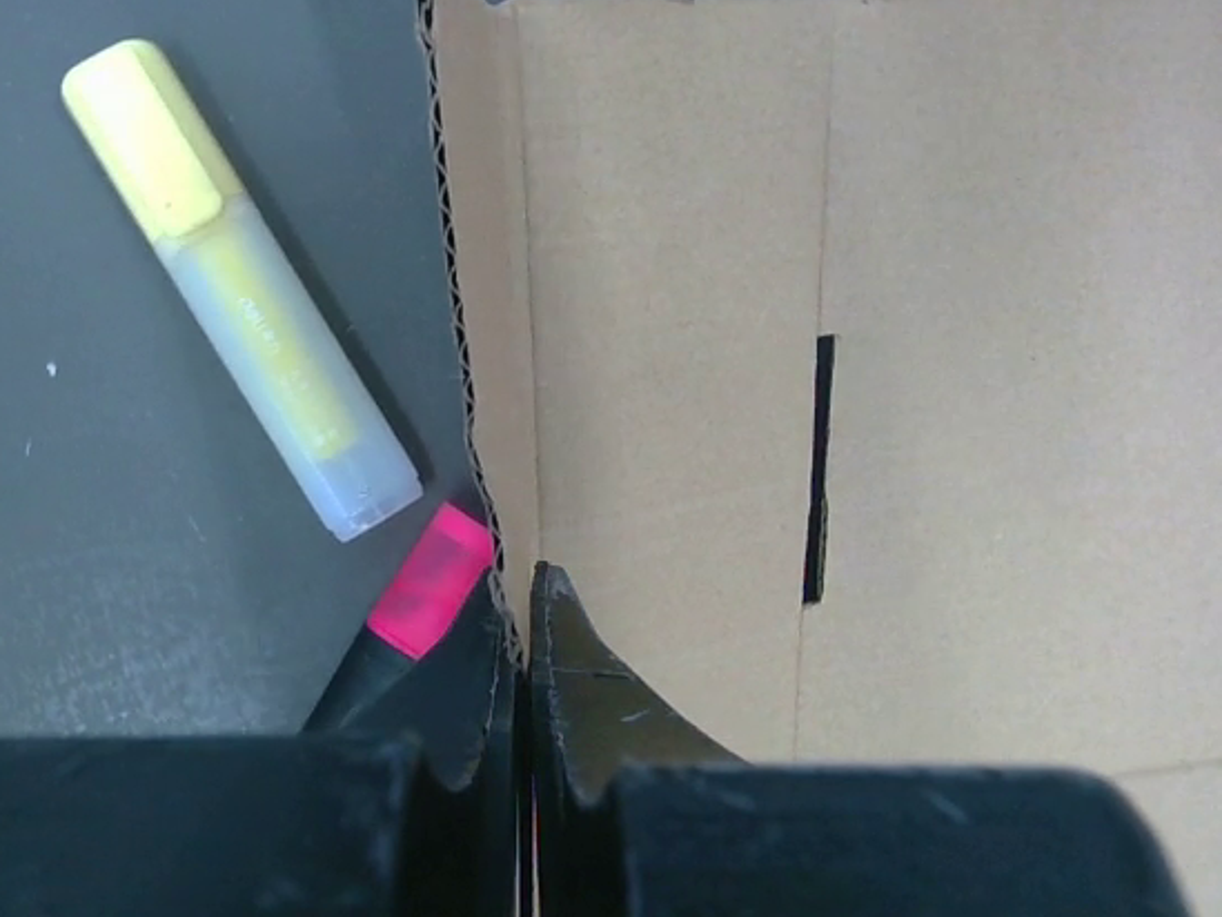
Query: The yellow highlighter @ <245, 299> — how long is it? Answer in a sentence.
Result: The overall length of the yellow highlighter @ <245, 299> works out to 11.4 centimeters.
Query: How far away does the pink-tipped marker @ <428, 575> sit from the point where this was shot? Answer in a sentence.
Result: The pink-tipped marker @ <428, 575> lies at roughly 19.0 centimeters from the camera.
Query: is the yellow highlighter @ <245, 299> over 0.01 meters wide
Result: Yes
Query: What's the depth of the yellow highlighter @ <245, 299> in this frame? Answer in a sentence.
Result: The estimated depth of the yellow highlighter @ <245, 299> from the camera is 18.8 centimeters.
